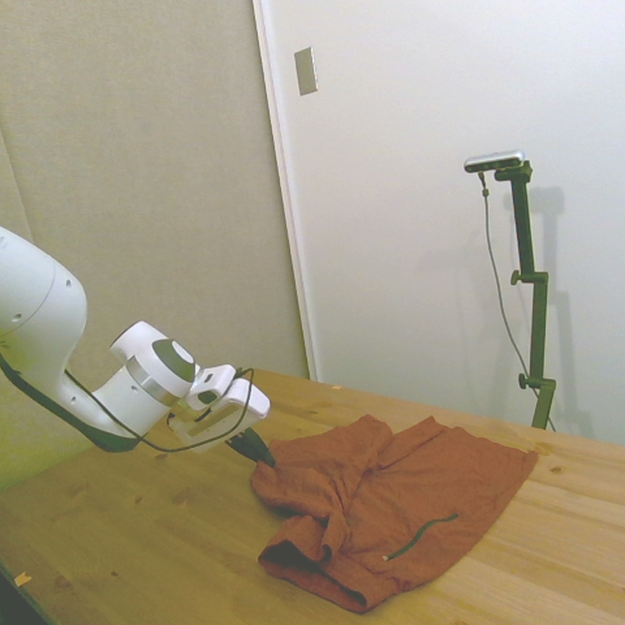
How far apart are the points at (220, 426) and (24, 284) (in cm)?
44.5
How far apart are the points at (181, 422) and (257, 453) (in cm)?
14.4
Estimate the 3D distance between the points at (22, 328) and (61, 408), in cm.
15.8
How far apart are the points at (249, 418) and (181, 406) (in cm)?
11.2
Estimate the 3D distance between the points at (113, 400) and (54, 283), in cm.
23.3
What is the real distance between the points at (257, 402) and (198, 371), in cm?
11.3
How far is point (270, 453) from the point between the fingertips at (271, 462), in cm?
2.1
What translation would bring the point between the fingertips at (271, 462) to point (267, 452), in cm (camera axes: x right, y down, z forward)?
-0.6, -2.3, -1.3
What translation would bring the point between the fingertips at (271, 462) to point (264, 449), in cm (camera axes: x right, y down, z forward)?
-1.0, -2.8, -1.6
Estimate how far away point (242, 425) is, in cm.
87.5
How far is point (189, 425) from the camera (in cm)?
90.8
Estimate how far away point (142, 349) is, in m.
0.761
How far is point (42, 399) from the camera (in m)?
0.636
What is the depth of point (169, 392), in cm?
74.8
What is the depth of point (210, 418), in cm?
88.9
